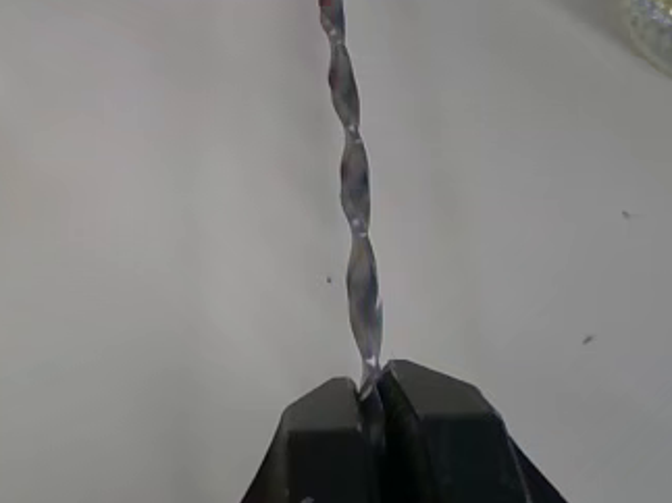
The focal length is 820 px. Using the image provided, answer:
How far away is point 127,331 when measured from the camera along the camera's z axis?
14.8 cm

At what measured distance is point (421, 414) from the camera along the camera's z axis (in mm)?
77

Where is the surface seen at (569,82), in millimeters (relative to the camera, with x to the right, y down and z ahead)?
(51, -37, 187)

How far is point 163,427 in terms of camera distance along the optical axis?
0.14 m

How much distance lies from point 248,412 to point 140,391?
20 mm

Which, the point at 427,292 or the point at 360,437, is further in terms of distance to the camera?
the point at 427,292

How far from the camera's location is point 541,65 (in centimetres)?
19.1

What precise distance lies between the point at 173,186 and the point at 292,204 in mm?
26

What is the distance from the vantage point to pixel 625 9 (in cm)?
20.2

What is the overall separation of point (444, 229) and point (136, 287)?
0.197 ft

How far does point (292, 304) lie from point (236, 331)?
11 millimetres

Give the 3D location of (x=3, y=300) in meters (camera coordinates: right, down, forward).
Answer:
(-0.064, 0.009, 0.155)

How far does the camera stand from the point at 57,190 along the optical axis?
173 mm

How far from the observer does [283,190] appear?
0.17 metres

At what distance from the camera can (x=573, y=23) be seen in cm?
19.9

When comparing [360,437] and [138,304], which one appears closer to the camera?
[360,437]

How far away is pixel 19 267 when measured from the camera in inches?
6.29

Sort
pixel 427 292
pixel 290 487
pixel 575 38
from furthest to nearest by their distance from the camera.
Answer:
pixel 575 38 → pixel 427 292 → pixel 290 487

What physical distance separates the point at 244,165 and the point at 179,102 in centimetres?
2.6

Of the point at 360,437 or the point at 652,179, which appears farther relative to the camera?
the point at 652,179

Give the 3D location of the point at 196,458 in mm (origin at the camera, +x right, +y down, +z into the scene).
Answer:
(-23, 34, 131)

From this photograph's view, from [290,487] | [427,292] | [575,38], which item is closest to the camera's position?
[290,487]
